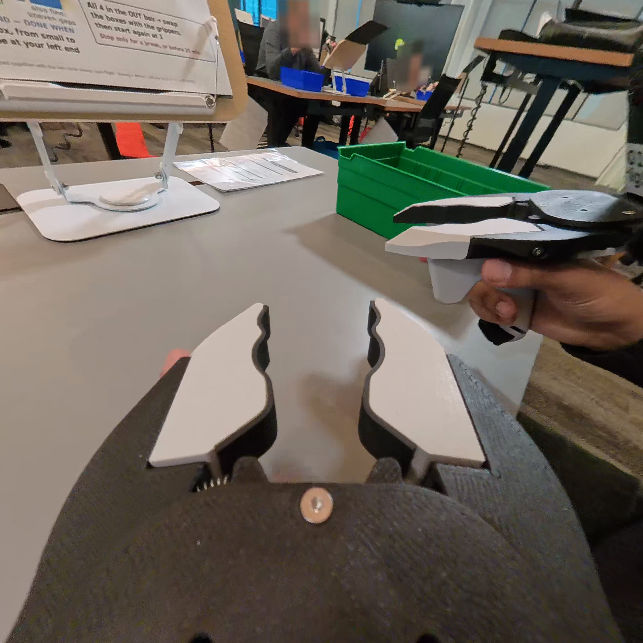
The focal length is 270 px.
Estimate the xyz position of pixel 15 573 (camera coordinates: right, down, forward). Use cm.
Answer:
(-14.5, 11.9, 12.7)

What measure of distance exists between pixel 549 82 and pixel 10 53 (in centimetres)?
182.8

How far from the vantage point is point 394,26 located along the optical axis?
15.699ft

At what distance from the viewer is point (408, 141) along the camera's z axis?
3.142m

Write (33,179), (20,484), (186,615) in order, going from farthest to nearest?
(33,179) → (20,484) → (186,615)

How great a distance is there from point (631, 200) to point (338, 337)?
8.94 inches

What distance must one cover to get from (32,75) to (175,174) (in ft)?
0.981

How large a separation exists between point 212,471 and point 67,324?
10.28 inches

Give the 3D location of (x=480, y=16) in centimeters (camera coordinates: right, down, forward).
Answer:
(286.9, -551.7, 488.1)

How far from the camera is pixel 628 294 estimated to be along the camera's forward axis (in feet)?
0.620

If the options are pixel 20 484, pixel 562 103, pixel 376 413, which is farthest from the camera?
pixel 562 103

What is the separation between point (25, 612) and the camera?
0.041 metres

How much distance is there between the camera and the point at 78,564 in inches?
1.82

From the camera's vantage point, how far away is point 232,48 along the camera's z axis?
0.349 m

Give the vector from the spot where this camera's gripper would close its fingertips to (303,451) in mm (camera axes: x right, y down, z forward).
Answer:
(-11, 100, 42)

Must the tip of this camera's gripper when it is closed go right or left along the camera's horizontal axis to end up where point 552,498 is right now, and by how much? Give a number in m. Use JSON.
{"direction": "right", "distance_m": 0.047}

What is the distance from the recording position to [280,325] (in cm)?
27.0

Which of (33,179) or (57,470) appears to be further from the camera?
(33,179)

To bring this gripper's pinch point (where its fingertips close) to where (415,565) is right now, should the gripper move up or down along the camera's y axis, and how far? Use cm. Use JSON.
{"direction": "down", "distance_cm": 4.8}

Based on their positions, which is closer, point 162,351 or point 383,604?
point 383,604

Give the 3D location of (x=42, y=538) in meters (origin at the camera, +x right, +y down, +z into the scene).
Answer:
(-0.142, 0.110, 0.137)

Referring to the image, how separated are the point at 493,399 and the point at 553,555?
0.034 meters

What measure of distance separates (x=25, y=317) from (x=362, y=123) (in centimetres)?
561.9

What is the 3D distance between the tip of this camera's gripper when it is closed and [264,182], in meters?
0.511

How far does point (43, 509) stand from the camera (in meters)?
0.145

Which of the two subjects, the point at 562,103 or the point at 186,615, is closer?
the point at 186,615

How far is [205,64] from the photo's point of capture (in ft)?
1.067
